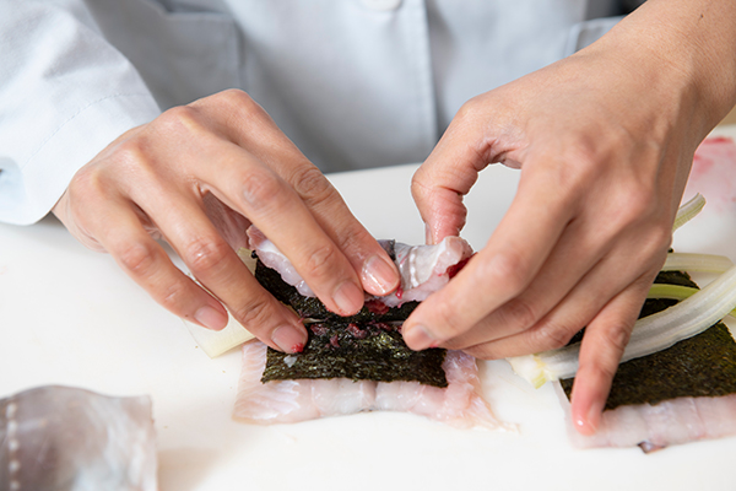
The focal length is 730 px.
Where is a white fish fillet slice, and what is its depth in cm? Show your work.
Pixel: (361, 395)
Edge pixels: (238, 390), (513, 427)
Size in the image = √((513 − 238)² + (427 − 390)²) = 277 px
Real size ≈ 11.2 cm
Distance from the camera = focal length × real size / size in the image = 730 × 11.2 / 277 = 29.5 cm
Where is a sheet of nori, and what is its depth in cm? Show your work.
Pixel: (348, 344)
Edge pixels: (258, 280), (444, 373)
Size in the image = √((444 − 258)² + (373 − 280)²) = 208 px
Real size ≈ 8.7 cm
Distance from the camera = focal length × real size / size in the image = 730 × 8.7 / 208 = 30.5 cm
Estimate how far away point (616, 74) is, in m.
0.284
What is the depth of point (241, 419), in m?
0.291
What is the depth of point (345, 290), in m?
0.273
